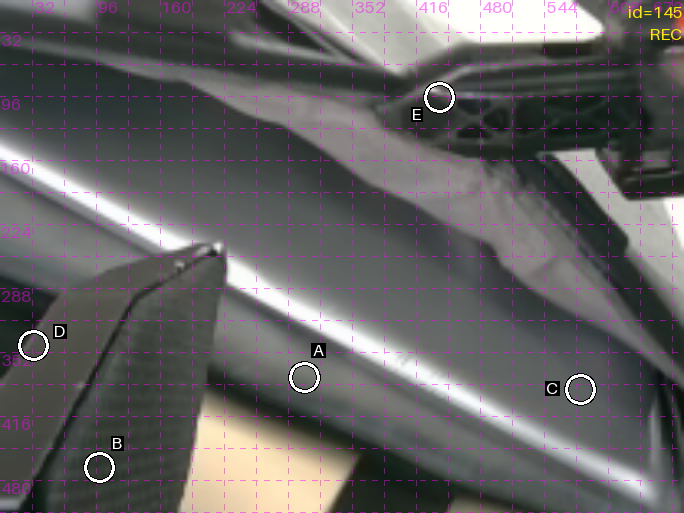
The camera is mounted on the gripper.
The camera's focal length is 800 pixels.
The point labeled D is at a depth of 7.5 cm.
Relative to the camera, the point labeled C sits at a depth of 30.9 cm.
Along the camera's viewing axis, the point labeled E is 22.7 cm out.
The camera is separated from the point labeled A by 25.5 cm.
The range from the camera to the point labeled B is 7.0 cm.
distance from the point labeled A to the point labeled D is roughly 18.3 cm
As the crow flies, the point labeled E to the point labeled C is 14.4 cm.
